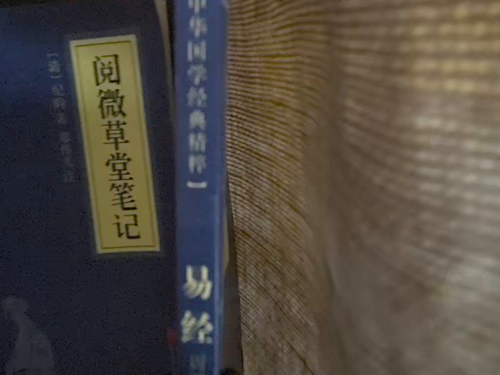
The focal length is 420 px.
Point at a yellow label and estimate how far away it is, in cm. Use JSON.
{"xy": [109, 91], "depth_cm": 18.4}
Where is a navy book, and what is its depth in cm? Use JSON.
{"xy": [21, 97], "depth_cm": 18.1}
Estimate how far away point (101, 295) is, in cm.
19.8
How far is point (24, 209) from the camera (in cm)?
18.8
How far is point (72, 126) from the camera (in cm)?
18.5
